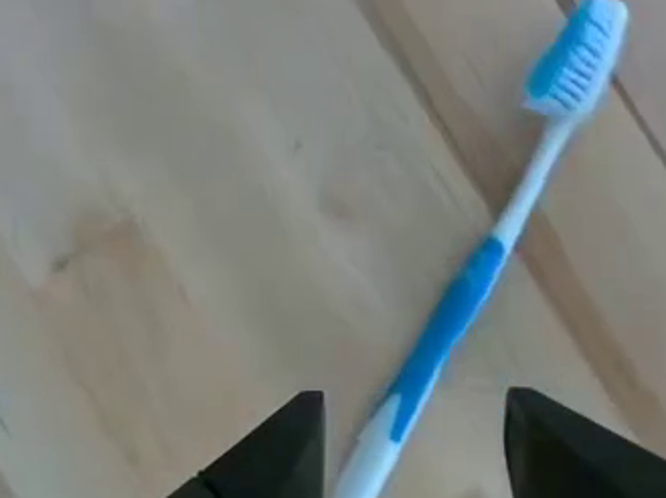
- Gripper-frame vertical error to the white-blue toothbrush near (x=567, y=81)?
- Shift 0.052 meters up.
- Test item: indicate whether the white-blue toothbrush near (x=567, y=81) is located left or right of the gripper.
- Should be right.
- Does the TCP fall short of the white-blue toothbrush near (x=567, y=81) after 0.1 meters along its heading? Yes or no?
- no
